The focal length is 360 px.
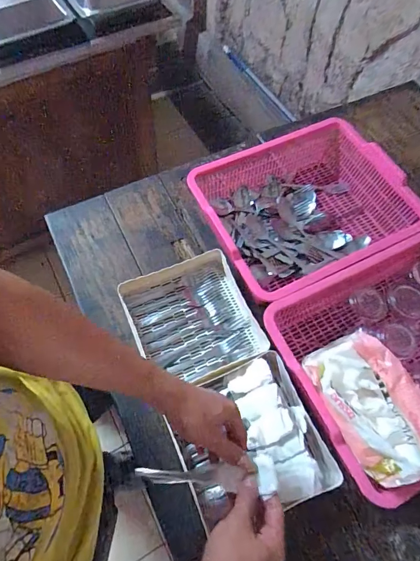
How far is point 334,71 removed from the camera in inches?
54.62

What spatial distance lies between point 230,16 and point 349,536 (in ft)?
6.959

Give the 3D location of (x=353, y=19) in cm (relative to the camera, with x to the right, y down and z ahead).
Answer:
(48.5, -88.8, 120.2)

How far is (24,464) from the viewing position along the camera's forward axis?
0.989 feet

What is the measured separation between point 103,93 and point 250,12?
105.3cm

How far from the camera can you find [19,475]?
0.293 m

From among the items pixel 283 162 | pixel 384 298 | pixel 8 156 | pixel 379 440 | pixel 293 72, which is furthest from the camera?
pixel 293 72

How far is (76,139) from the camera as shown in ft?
3.317

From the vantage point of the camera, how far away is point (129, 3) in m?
0.863

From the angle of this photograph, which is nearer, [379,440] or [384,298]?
[379,440]

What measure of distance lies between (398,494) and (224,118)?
1.894 metres

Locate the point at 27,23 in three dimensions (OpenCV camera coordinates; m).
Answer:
(-0.448, -0.630, 0.826)

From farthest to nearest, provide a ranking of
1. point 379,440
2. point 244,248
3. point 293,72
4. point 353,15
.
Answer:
point 293,72
point 353,15
point 244,248
point 379,440

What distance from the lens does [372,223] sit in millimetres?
802

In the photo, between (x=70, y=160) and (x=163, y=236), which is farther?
(x=70, y=160)

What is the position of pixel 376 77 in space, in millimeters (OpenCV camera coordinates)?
(578, -709, 1255)

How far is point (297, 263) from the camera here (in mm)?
750

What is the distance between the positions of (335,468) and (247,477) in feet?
0.585

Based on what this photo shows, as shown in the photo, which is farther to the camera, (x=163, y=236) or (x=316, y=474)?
(x=163, y=236)

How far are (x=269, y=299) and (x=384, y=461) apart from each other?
0.872ft

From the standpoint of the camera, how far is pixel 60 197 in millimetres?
1110

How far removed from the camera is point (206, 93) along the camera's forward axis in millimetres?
1997

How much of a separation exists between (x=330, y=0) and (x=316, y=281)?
1193 millimetres
